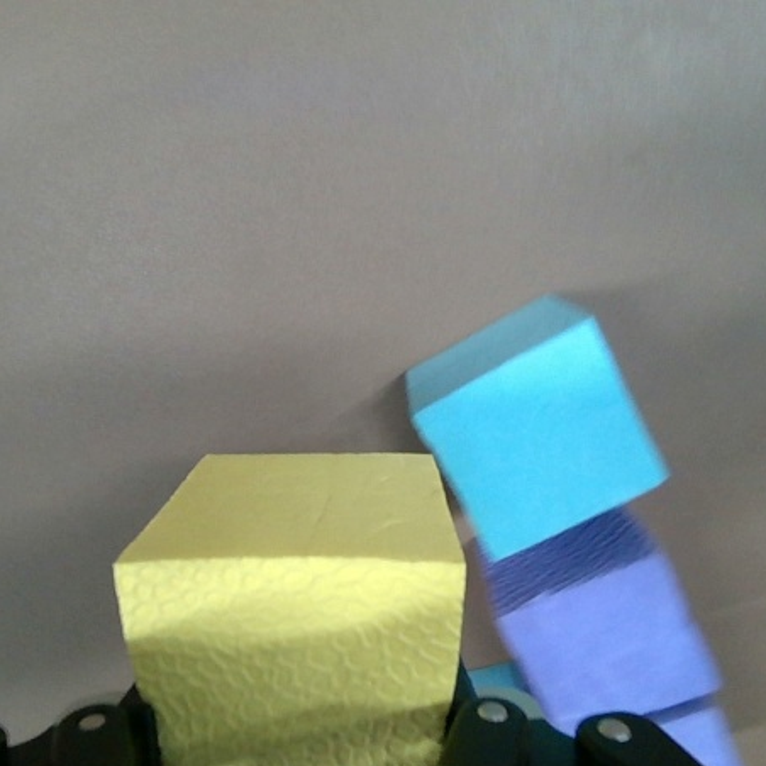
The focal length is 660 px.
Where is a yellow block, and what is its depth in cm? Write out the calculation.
Location: (292, 588)
Edges: (124, 633), (458, 633)
Span in pixels = 458 - 124 = 334 px
Physical span ~ 5.8 cm
Depth = focal length * physical span / span in pixels = 660 * 5.8 / 334 = 11.5 cm
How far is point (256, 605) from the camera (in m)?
0.11
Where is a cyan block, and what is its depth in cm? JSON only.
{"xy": [529, 422], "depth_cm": 20.0}
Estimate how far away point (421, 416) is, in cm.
20.2
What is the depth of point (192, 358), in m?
0.27
